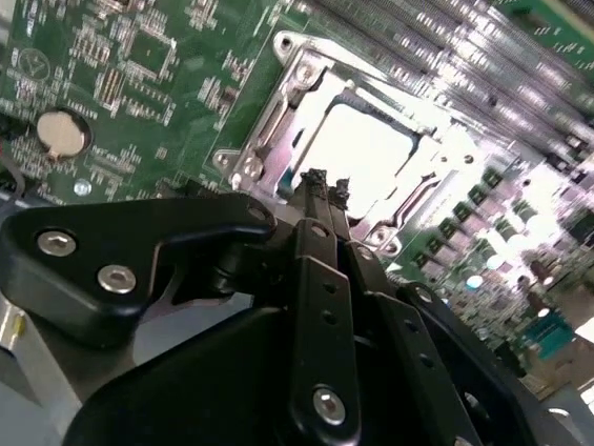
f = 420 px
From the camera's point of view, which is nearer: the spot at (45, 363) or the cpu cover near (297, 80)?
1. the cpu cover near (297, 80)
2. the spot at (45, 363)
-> 2.
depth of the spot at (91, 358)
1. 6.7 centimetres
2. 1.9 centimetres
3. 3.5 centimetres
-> 1.
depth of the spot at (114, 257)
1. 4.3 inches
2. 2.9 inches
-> 2.
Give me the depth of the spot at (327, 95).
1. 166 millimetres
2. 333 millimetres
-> 1.
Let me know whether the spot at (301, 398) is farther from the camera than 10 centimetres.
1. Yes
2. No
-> 2.
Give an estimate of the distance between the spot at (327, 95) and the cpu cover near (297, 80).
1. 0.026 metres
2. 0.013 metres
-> 2.
